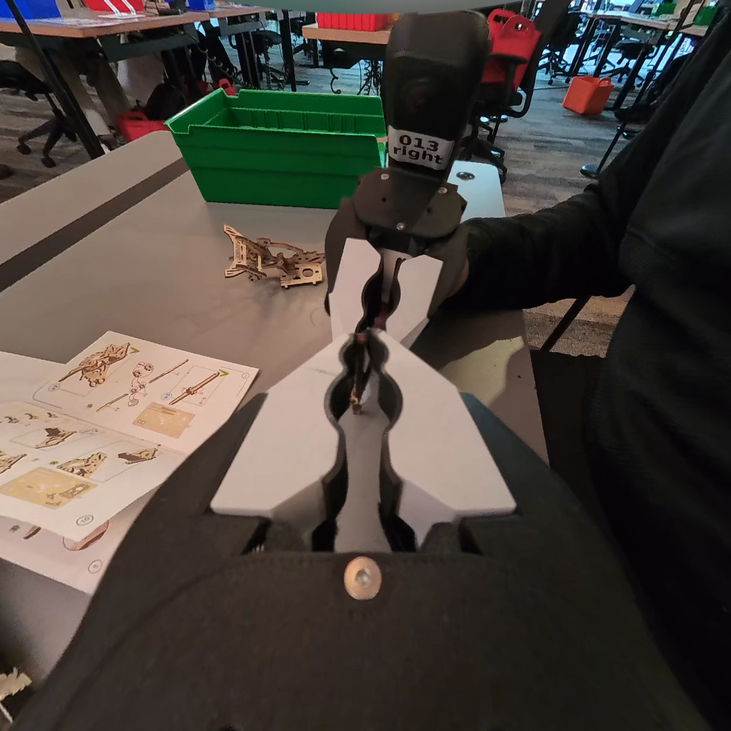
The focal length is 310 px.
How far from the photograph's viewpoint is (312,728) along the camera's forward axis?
0.119 feet

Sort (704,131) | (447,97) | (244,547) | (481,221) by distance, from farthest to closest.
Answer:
1. (481,221)
2. (704,131)
3. (447,97)
4. (244,547)

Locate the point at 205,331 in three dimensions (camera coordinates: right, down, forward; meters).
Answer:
(-0.163, -0.035, 0.312)

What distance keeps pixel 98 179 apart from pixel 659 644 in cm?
85.6

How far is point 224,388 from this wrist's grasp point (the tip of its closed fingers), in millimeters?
173

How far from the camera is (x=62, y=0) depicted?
276.8cm

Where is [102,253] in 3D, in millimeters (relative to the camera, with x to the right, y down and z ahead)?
(-334, -143, 390)

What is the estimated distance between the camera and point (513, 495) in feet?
0.22

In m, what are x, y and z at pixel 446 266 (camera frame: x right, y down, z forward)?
(0.051, -0.062, 0.192)

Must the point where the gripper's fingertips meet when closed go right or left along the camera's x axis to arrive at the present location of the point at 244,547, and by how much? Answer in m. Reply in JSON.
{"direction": "left", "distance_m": 0.023}

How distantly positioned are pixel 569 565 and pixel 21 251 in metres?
0.60

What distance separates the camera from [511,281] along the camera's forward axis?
314 mm

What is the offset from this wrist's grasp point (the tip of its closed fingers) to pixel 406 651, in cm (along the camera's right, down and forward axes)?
(0.5, 5.5, -11.0)

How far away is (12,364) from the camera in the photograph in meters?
0.27

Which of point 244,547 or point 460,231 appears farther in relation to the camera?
point 460,231

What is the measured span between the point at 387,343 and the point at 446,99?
0.409 ft

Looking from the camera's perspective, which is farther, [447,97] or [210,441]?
[447,97]

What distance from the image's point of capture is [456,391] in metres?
0.10

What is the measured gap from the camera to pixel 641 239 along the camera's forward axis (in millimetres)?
219

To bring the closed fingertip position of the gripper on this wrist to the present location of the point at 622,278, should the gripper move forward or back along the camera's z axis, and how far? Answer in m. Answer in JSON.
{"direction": "forward", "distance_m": 0.162}

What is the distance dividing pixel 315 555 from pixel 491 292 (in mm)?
322

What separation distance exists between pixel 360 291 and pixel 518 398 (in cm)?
18.0

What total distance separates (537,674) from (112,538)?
0.744ft

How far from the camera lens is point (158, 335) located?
0.31 meters

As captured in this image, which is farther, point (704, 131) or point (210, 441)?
point (704, 131)

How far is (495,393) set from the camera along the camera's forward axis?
275 millimetres

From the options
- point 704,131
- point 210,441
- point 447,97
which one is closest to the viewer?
point 210,441
